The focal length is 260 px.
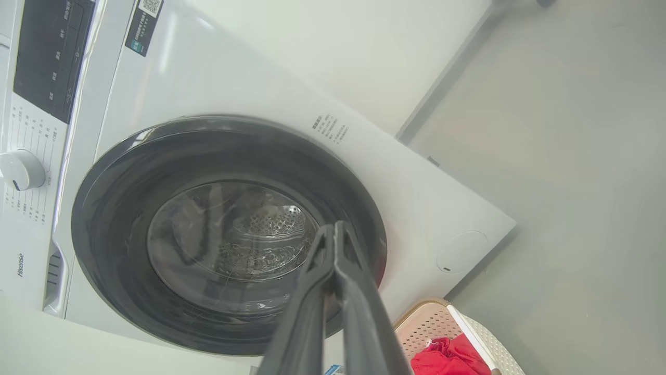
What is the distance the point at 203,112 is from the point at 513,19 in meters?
0.861

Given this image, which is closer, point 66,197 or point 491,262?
point 66,197

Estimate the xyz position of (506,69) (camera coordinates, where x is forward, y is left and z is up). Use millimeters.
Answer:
(651, -456, 361)

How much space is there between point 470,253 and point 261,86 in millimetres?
459

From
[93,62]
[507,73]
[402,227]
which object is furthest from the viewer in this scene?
[507,73]

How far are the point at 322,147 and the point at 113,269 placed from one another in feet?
1.167

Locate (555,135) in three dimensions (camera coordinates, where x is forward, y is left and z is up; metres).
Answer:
(0.486, -0.440, 0.141)

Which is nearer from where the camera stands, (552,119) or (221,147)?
(221,147)

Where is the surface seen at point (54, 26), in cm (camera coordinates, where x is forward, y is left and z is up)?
(24.8, 29.6, 19.3)

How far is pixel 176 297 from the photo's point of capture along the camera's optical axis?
44.1 centimetres

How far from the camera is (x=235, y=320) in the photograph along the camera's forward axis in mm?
477

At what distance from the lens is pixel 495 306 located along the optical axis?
0.473m

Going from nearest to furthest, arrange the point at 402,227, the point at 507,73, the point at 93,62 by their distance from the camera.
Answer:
the point at 93,62, the point at 402,227, the point at 507,73

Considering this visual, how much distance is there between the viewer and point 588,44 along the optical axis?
0.469 metres

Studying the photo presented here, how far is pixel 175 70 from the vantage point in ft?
0.923

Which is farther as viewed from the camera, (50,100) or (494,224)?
(494,224)

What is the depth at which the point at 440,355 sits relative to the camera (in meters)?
0.473

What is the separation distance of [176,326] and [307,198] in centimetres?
33.4

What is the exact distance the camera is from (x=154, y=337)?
452 mm

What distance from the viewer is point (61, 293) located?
391mm

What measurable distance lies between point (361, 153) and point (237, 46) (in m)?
0.197

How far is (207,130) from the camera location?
283 mm

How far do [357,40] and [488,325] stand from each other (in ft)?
2.609
